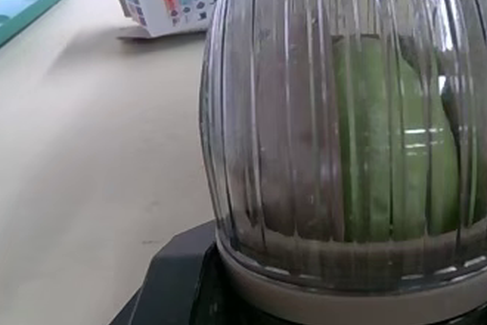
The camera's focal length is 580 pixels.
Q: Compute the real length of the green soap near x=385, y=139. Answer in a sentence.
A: I'd say 2 centimetres.
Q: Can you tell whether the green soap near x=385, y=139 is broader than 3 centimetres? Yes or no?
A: no
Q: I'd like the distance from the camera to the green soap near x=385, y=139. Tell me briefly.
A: About 6 centimetres from the camera.
